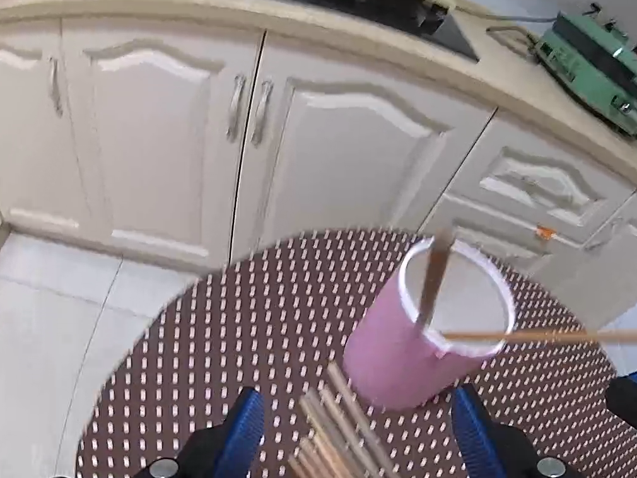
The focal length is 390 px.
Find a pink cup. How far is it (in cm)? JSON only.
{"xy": [398, 367], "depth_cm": 23.2}
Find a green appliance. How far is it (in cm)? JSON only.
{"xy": [595, 62], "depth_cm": 59.9}
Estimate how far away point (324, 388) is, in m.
0.27
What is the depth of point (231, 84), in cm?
55.3
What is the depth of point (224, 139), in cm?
64.9
